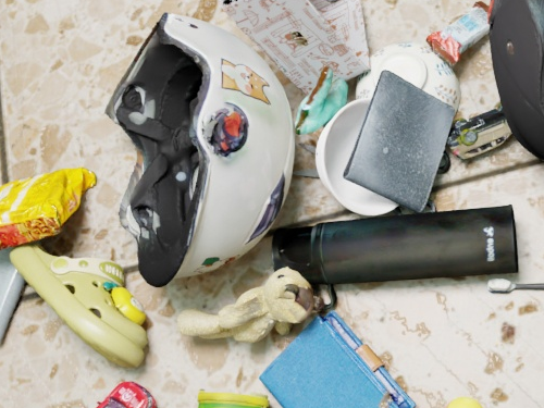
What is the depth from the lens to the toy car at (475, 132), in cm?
103.8
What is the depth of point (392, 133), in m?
0.99
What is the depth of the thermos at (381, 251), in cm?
100.8
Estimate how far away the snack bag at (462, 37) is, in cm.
106.8
